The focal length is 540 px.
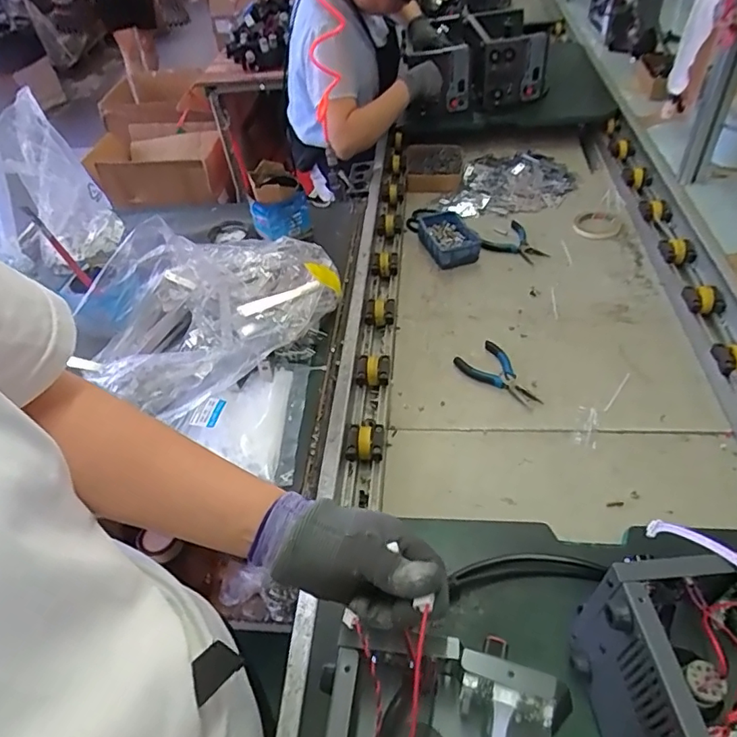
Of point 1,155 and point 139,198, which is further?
point 139,198

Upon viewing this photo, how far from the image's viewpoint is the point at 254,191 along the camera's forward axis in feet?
3.326

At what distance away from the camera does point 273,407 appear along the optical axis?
2.500ft

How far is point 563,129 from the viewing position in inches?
55.06

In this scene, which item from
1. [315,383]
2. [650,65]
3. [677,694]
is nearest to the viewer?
[677,694]

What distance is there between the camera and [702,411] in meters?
0.808

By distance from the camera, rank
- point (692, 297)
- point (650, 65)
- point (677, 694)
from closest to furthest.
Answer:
point (677, 694) → point (692, 297) → point (650, 65)

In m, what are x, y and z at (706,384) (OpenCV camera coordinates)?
(0.533, 0.025, 0.847)

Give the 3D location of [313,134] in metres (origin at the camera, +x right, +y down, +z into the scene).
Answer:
(-0.144, -0.614, 1.412)

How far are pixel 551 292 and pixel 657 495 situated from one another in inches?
17.46

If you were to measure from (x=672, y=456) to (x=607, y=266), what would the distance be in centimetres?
46.2

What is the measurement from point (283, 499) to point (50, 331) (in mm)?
192

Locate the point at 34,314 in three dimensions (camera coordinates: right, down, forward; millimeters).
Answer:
(-204, -33, 328)

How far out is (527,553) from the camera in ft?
1.945

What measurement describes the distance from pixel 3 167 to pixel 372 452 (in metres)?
0.829

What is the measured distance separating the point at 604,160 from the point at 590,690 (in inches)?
49.84

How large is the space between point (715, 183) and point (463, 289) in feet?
1.878

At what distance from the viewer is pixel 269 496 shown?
39.6 centimetres

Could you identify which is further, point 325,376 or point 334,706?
point 325,376

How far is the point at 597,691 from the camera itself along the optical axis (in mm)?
479

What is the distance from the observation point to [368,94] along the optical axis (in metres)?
1.309

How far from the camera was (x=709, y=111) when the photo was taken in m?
1.229

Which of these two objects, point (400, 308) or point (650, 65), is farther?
point (650, 65)
